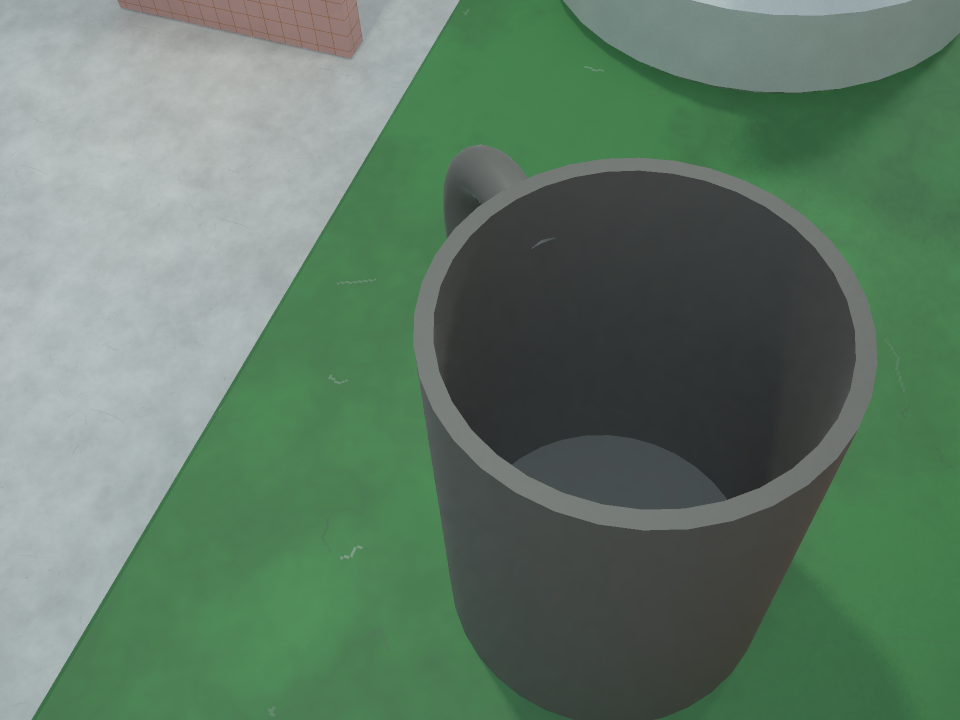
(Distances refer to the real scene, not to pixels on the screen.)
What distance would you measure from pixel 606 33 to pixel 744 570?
21.1 cm

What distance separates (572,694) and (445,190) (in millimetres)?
102

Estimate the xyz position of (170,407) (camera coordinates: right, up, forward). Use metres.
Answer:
(-0.380, -0.058, 1.294)

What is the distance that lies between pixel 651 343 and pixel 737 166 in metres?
0.107

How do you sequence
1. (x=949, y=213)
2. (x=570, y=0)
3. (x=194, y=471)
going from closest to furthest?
(x=194, y=471), (x=949, y=213), (x=570, y=0)

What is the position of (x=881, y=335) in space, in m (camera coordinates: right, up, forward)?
(0.100, 0.006, 0.264)

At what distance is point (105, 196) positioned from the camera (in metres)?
1.502

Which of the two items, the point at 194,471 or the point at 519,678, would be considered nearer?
the point at 519,678

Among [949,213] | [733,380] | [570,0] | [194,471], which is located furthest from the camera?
[570,0]

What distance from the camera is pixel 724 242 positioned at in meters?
0.181

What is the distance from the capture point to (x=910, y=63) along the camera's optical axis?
31.1 cm

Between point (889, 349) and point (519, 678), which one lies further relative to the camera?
point (889, 349)

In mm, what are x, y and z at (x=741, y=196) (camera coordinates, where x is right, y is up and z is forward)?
(42, 27, 171)

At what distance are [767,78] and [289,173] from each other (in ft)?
4.178

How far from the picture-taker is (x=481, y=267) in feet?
0.581

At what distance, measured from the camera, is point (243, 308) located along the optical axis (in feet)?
4.518

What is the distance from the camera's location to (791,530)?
0.155 meters

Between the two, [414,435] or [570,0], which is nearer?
[414,435]

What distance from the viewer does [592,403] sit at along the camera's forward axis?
0.768 ft

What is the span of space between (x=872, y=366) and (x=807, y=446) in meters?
0.032

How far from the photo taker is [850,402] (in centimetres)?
14.8

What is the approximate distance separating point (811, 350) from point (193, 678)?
0.142 meters

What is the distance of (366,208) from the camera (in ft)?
0.967
